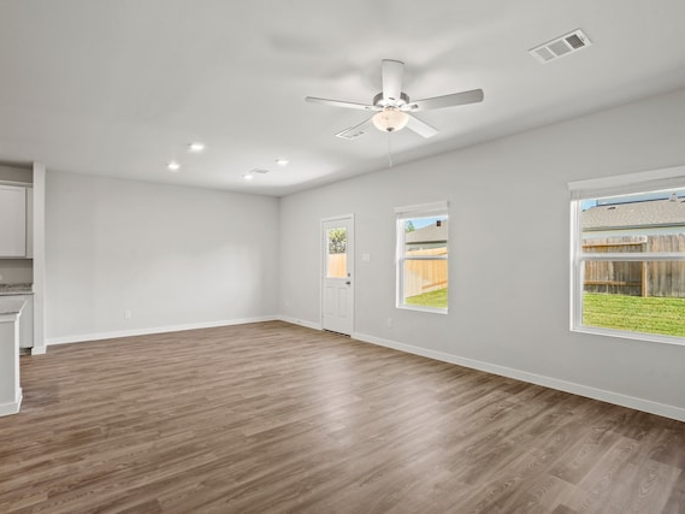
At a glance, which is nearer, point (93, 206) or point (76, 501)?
point (76, 501)

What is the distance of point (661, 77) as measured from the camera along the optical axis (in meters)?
2.98

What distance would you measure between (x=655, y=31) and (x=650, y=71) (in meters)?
0.60

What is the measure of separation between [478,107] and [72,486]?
4.18 m

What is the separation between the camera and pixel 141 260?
6.46m

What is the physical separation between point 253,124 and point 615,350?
413 cm

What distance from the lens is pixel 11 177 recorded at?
5.34 metres

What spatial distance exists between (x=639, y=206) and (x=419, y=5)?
113 inches

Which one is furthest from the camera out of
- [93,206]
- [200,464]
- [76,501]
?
[93,206]

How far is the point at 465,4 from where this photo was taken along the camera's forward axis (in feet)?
6.96

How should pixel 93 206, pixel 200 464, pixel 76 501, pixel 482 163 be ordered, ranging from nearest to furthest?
pixel 76 501 < pixel 200 464 < pixel 482 163 < pixel 93 206

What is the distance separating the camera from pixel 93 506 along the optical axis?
1.97m

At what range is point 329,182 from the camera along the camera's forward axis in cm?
680

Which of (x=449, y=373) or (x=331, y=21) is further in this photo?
(x=449, y=373)

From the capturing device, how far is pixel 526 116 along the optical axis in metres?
3.71

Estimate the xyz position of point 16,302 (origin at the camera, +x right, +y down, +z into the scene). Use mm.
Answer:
(-3195, 447, 3554)

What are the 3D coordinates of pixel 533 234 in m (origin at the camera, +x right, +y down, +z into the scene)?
(2.06, -0.25, 4.10)

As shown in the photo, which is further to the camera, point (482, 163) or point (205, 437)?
point (482, 163)

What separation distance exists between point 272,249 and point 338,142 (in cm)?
416

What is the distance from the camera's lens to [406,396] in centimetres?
365

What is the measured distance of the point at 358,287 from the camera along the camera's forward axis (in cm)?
631

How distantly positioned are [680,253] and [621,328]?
0.82m

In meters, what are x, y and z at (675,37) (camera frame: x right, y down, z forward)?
(2.15, -1.41, 2.47)
